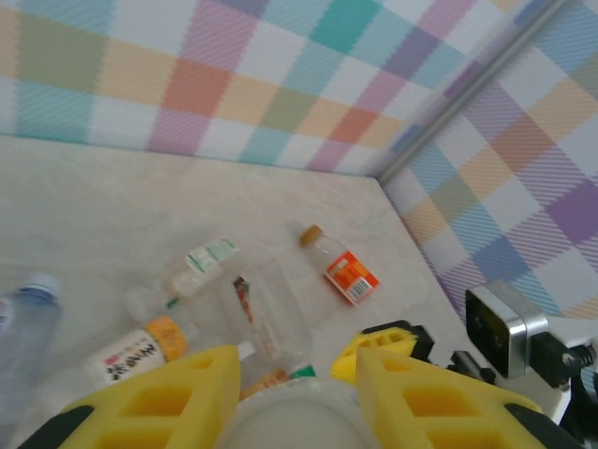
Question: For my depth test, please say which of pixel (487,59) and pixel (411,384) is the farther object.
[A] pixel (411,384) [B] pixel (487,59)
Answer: [B]

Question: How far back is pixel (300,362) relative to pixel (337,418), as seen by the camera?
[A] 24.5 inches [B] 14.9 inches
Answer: [B]

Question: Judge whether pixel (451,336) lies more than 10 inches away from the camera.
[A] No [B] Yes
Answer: [B]

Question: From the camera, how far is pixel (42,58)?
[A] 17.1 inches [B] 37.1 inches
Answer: [A]

